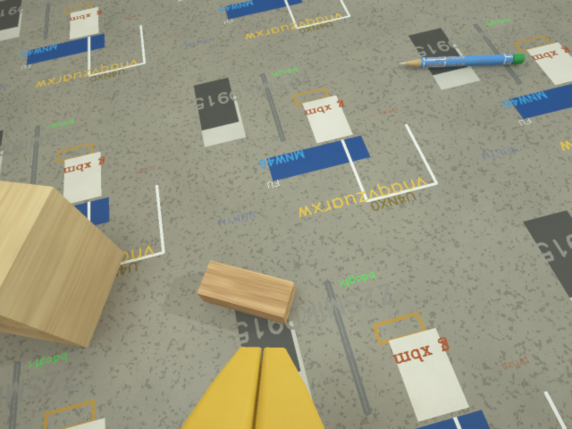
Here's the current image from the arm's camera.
Straight-line distance, the pen located at (466, 61) to the surface at (313, 26): 12.5 centimeters.
Comparing the pen located at (466, 61) with the block located at (248, 291), the object at greater depth is the pen.
From the viewpoint of this photo, the surface at (500, 0) is 33.0 centimeters away.
Of the surface at (430, 315) and the surface at (313, 26), the one in front from the camera's view is the surface at (430, 315).
Looking through the camera, the surface at (128, 344) is about 21.7 centimeters away.
Relative to the camera, the surface at (511, 222) sits at a depth of 23.4 centimeters.
From where the picture was taken, the surface at (59, 341) is about 21.6 centimeters away.
